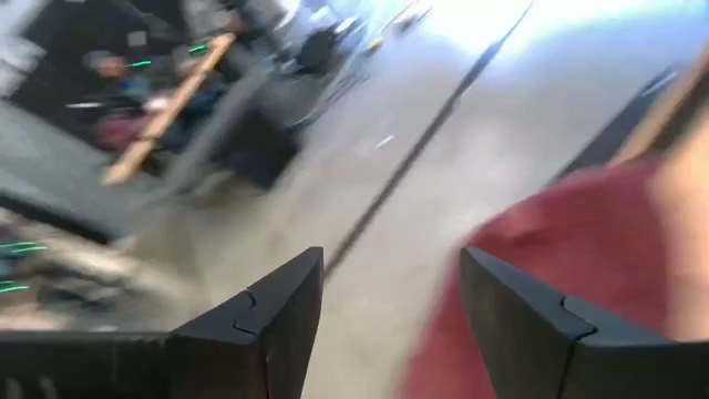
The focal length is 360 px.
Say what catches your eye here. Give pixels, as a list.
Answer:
- maroon hat [587, 244]

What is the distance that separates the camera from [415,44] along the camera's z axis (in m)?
2.406

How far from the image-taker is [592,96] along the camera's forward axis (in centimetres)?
143.9

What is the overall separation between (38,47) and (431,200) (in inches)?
129.20

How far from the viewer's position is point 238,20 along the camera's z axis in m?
2.670

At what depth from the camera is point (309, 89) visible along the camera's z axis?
118.70 inches

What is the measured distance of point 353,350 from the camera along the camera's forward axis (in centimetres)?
159.5

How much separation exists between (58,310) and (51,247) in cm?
49.1

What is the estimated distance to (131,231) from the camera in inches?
138.33

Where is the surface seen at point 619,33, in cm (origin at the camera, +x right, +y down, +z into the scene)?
(110.7, -71.4, 149.8)

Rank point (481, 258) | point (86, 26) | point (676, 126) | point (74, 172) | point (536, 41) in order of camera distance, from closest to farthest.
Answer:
point (481, 258), point (676, 126), point (536, 41), point (86, 26), point (74, 172)

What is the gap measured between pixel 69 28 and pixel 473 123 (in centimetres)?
319.6

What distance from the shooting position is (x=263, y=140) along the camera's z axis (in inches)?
99.38

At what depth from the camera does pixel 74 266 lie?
2724 millimetres

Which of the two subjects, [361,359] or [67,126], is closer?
[361,359]

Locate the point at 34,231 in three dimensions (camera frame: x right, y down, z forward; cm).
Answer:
(-255.3, 22.1, 280.7)

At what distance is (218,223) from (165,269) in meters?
0.675

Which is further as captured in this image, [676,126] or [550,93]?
[550,93]
